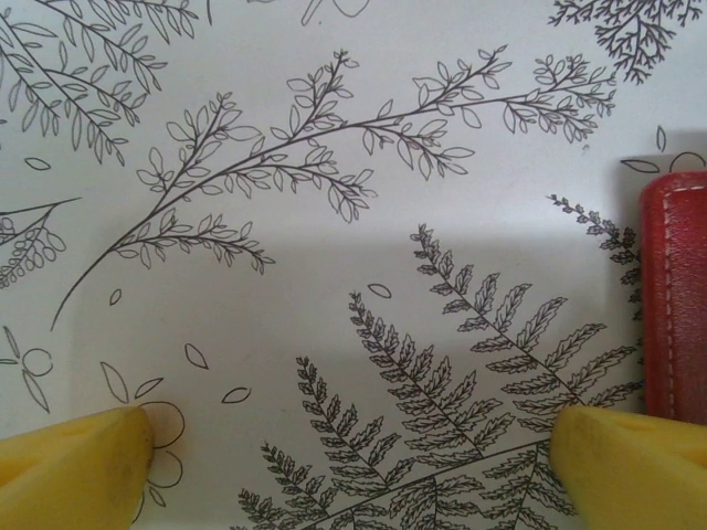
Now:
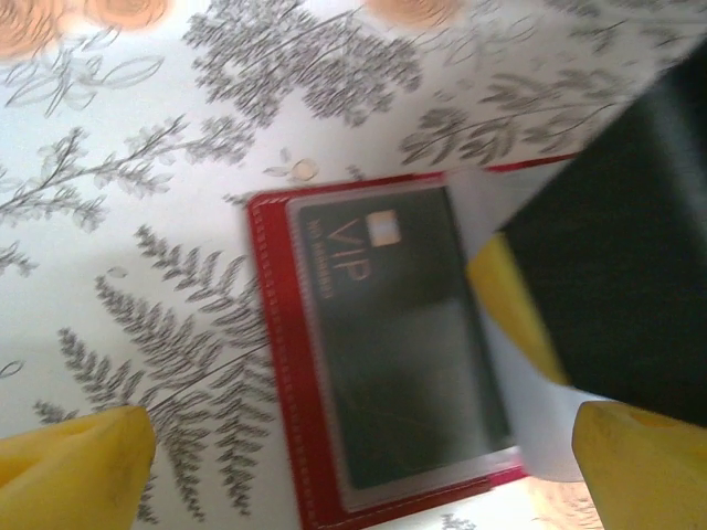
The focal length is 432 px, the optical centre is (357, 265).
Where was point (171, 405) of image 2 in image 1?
[430, 487]
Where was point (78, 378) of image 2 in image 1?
[318, 425]
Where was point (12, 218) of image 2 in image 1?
[246, 185]
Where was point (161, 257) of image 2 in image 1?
[444, 279]
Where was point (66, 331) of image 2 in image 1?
[306, 361]
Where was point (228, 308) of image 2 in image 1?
[528, 371]
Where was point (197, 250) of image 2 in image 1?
[496, 276]
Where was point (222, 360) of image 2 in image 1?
[508, 442]
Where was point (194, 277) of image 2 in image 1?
[488, 317]
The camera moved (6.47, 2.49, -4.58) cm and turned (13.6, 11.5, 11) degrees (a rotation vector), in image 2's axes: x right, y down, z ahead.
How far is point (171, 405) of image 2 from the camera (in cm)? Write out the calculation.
Same point in image 1: (430, 487)
Lens distortion: small
Without the rotation = (430, 487) rotated by (-13.6, -11.5, -11) degrees = (405, 615)
Disparity in x = 405 - 171 = 234 px
Pixels from centre = 405 - 357 = 48 px
Depth = (focal length * move right - pixels from centre * move ahead) / disparity = (432 * 6.47 - 48 * (-4.58)) / 234 = (2795.04 - (-219.84)) / 234 = 3014.88 / 234 = 12.9 cm
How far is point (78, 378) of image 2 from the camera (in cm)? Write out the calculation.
Same point in image 1: (318, 425)
Lens distortion: small
Without the rotation = (318, 425) rotated by (-13.6, -11.5, -11) degrees = (265, 578)
Disparity in y = 578 - 378 = 200 px
Pixels from centre = 578 - 265 = 313 px
Depth = (focal length * move down - pixels from centre * move ahead) / disparity = (432 * 2.49 - 313 * (-4.58)) / 200 = (1075.68 - (-1433.54)) / 200 = 2509.22 / 200 = 12.5 cm
